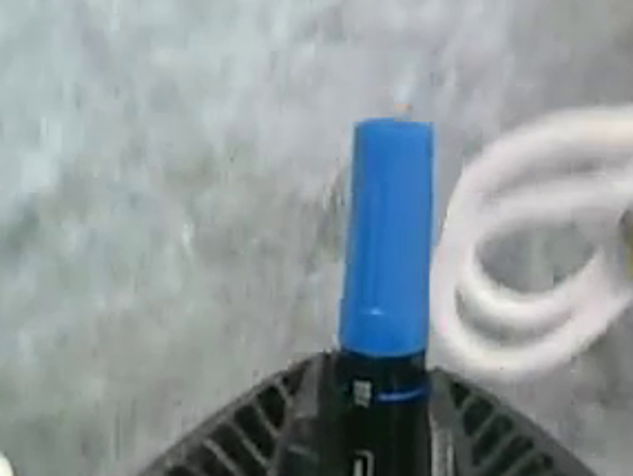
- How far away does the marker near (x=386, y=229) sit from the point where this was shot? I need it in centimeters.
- 12.2 centimeters
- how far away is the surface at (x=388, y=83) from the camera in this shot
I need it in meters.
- 0.273 meters
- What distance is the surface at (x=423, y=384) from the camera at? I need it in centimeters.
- 12.5 centimeters
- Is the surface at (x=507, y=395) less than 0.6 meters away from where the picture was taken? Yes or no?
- Yes
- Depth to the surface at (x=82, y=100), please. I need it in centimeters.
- 26.2 centimeters
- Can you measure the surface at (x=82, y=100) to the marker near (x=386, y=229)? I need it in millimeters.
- 160 millimeters
